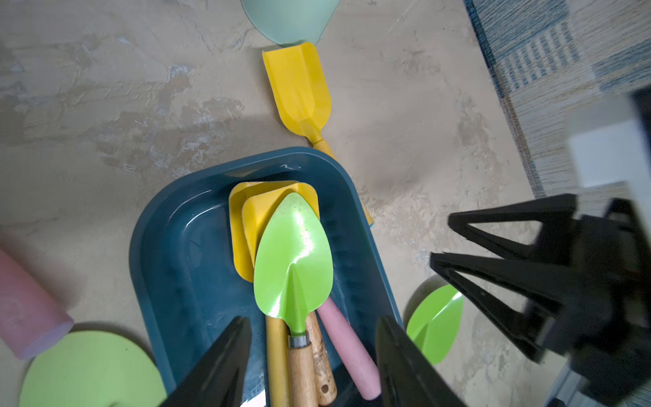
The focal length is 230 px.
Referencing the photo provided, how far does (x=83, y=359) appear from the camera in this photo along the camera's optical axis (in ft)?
0.52

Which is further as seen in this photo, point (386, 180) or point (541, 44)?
point (541, 44)

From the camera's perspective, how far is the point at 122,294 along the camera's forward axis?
0.571 feet

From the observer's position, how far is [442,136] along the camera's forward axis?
349 millimetres

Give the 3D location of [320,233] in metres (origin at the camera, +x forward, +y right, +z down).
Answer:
(0.196, 0.005, 0.029)

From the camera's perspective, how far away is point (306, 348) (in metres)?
0.18

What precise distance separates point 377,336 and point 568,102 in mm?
567

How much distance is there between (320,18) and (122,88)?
0.20m

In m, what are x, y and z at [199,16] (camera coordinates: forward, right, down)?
(0.229, -0.115, -0.171)

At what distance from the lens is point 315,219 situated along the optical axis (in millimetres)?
194

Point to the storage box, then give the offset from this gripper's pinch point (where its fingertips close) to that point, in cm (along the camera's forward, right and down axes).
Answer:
(190, 254), offset (9.8, -10.5, -0.6)

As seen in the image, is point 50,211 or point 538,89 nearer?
point 50,211

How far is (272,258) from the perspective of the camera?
18.3cm

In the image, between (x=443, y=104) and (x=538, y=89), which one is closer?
(x=443, y=104)

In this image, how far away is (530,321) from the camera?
0.474ft

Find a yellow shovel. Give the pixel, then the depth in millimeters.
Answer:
[299,92], 250 millimeters

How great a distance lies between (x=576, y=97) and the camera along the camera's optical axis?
15.47 inches

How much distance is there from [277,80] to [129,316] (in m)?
0.23

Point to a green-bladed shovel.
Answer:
(294,254)

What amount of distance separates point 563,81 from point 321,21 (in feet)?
1.51
